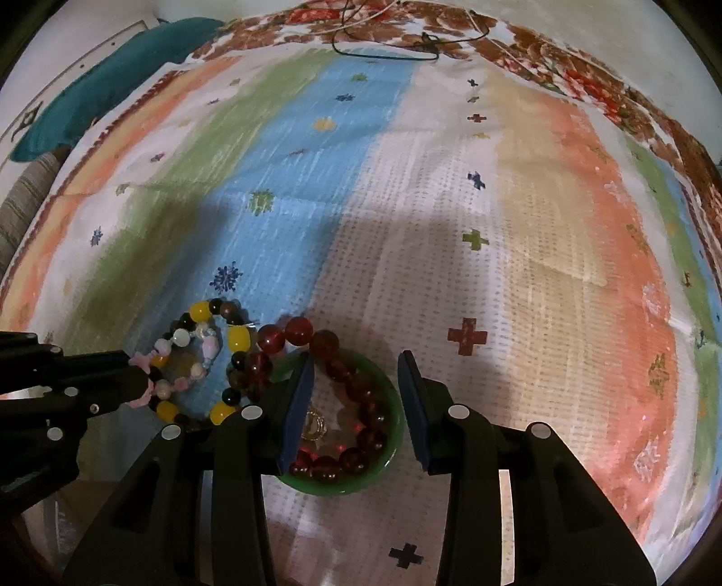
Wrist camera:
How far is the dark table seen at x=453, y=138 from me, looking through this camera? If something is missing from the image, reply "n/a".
n/a

What's the depth of the striped patterned cloth seen at x=519, y=225 in this frame? If something is missing from the image, reply "n/a".
Approximately 16.2 centimetres

